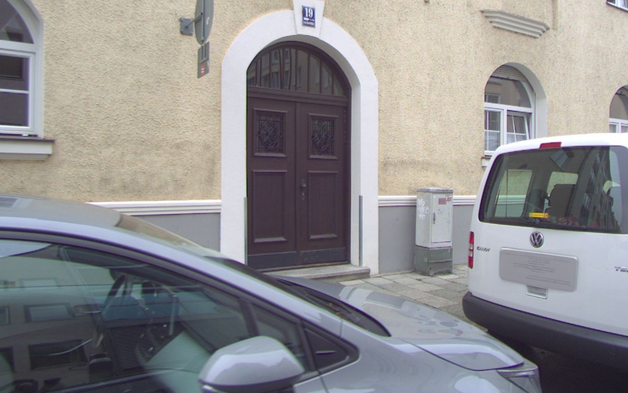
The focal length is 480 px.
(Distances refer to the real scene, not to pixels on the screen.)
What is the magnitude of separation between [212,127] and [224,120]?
0.55 feet

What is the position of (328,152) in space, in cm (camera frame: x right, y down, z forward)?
(20, -59, 662)

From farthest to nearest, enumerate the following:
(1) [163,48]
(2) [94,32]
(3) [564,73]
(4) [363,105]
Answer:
(3) [564,73] → (4) [363,105] → (1) [163,48] → (2) [94,32]

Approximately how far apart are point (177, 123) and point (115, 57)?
92 centimetres

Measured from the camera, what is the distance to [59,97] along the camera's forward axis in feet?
15.3

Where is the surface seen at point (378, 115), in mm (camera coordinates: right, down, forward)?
(920, -1120, 6785)

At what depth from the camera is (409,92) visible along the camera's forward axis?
7090mm

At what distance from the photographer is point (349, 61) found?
649 centimetres

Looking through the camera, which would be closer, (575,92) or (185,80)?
(185,80)

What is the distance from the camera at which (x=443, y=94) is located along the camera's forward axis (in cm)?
745

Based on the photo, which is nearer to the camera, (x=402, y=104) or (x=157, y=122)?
(x=157, y=122)

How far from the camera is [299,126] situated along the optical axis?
6387 mm

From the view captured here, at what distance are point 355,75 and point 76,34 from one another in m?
3.51

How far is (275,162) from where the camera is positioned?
619cm

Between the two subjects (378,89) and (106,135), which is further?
(378,89)

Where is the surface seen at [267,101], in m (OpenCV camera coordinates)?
(-0.61, -1.19, 6.16)

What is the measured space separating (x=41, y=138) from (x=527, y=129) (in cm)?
810

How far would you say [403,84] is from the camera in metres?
7.03

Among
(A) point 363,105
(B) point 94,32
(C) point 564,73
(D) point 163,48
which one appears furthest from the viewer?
(C) point 564,73

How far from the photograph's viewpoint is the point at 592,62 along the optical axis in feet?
31.7

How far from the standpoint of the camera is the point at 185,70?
531cm

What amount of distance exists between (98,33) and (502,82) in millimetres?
8892

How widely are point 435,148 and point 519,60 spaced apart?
2.61 m
